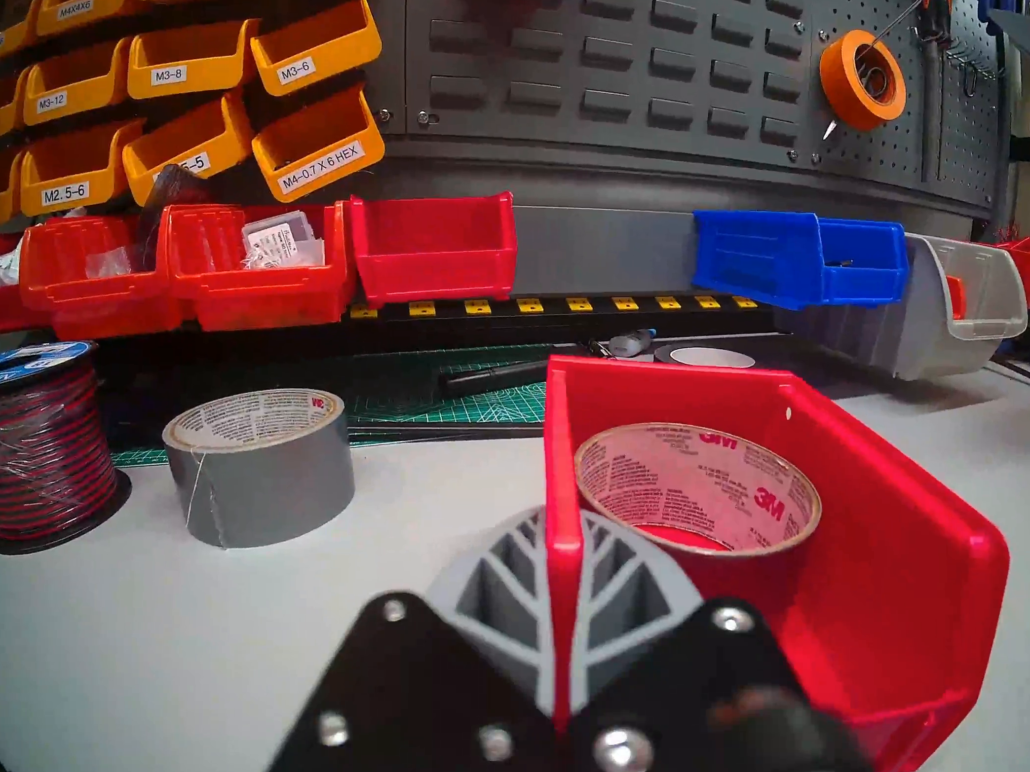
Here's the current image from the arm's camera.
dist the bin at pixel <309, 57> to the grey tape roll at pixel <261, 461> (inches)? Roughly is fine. Approximately 12 inches
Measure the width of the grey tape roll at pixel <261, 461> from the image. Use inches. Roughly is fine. Approximately 3 inches
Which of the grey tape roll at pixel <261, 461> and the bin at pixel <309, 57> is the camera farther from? The bin
